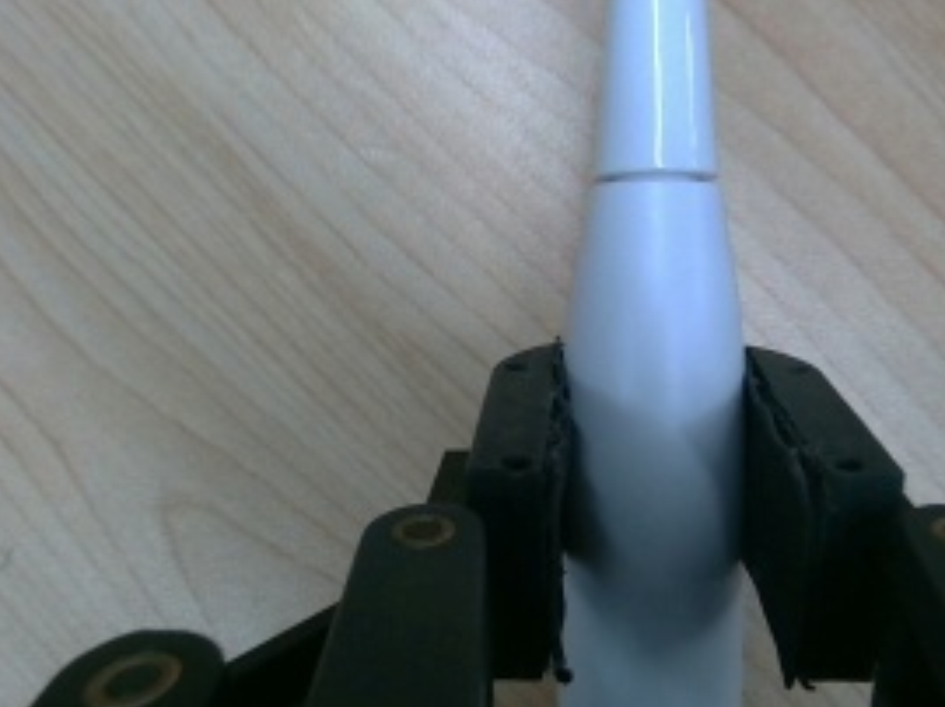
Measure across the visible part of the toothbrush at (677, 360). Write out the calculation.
Physical size ≈ 2.1 cm
Endpoints: (568, 359), (743, 361)
Size in pixels = sqrt((743 - 568)^2 + (361 - 359)^2) = 175 px
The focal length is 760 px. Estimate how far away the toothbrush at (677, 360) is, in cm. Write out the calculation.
Distance from the camera = focal length * physical size / size in pixels = 760 * 2.1 / 175 = 9.1 cm
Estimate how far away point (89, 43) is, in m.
0.11
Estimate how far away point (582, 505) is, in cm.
9.2
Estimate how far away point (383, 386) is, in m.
0.12
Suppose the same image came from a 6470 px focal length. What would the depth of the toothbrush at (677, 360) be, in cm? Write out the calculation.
Distance from the camera = focal length * physical size / size in pixels = 6470 * 2.1 / 175 = 77.6 cm
